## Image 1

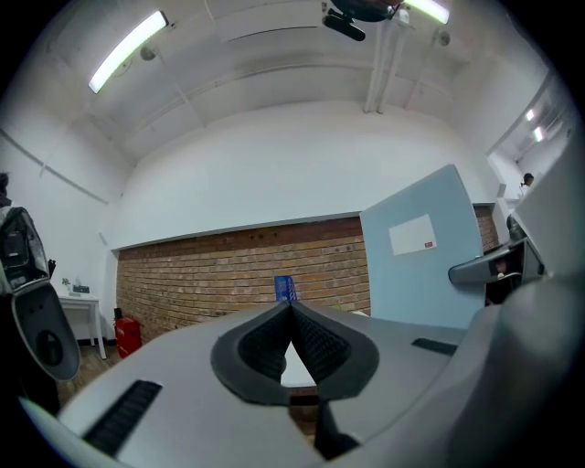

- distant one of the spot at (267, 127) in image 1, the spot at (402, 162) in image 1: The spot at (267, 127) in image 1.
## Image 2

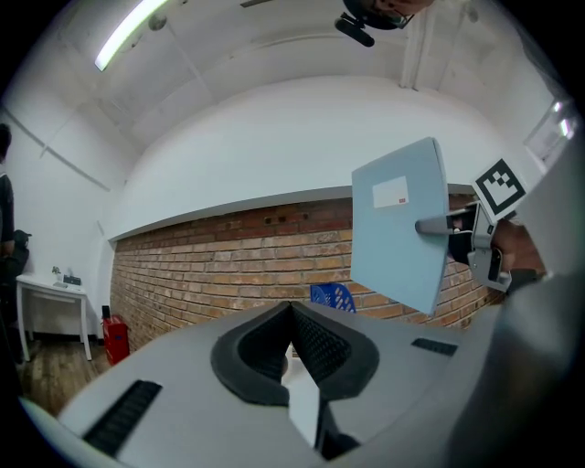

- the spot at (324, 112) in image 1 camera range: 126.3 cm.
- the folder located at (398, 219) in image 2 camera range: 22.6 cm.
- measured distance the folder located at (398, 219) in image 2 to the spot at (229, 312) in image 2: 74.6 cm.
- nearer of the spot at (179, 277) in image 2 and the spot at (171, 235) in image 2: The spot at (179, 277) in image 2.
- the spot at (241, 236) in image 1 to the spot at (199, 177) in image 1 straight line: 76.3 cm.
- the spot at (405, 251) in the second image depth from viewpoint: 21.3 cm.
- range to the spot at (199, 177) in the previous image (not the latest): 115.7 cm.
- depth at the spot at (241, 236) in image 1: 108.5 cm.
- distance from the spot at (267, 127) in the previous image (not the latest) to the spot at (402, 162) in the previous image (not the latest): 140.3 cm.
